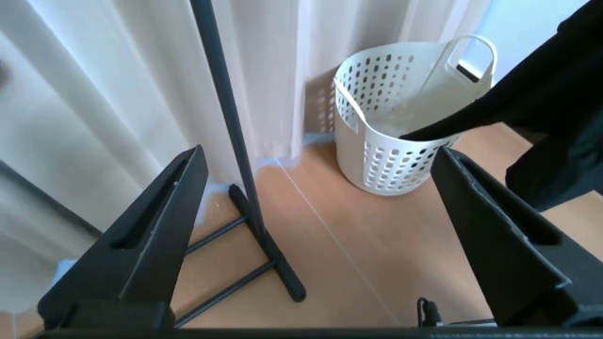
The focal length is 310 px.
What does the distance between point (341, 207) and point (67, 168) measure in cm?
70.9

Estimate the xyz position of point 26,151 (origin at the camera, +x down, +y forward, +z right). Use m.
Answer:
(-0.028, 0.526, -0.465)

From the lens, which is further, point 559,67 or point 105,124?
point 105,124

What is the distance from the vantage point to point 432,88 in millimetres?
975

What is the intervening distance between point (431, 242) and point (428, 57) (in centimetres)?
55.3

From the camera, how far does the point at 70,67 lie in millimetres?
458

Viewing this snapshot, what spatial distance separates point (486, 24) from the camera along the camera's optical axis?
1073 mm

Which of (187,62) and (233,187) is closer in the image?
(187,62)

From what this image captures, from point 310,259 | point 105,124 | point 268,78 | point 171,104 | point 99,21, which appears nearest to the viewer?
point 99,21

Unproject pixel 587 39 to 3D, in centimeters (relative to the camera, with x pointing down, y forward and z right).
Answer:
(-17.8, 42.8, 40.1)

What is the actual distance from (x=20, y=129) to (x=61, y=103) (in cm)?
7.5

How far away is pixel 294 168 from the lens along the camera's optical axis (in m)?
1.064

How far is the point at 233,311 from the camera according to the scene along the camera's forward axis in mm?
808

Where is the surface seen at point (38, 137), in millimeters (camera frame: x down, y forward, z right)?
(-53, 532, -450)

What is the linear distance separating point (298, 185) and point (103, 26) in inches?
26.95

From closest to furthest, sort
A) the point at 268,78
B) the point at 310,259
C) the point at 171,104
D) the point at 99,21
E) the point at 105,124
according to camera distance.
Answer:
the point at 99,21, the point at 105,124, the point at 171,104, the point at 268,78, the point at 310,259

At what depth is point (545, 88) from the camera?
1.633ft

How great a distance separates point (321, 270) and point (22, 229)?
0.695 metres

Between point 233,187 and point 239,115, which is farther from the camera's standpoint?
point 233,187

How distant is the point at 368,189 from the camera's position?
3.192ft

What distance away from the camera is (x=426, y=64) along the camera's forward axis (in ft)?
3.100

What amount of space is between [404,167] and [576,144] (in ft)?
1.213

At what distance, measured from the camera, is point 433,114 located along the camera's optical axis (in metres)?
0.999
